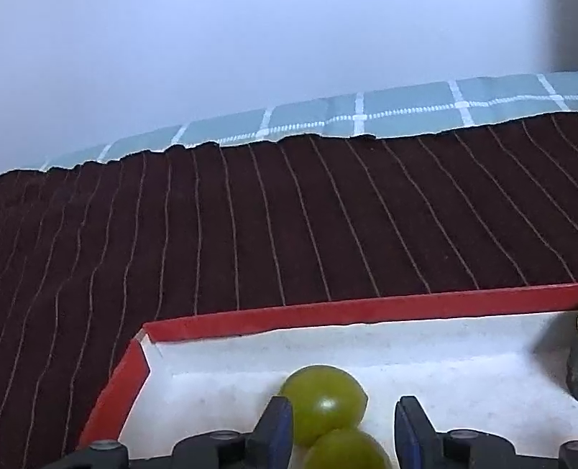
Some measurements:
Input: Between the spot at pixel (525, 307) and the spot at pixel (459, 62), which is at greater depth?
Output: The spot at pixel (459, 62)
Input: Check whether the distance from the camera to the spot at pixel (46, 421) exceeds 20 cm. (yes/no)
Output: Yes
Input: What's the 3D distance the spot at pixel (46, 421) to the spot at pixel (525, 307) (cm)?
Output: Approximately 24.0 cm
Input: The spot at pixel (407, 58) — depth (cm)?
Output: Approximately 71.6 cm
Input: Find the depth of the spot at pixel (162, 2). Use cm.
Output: Approximately 73.7 cm
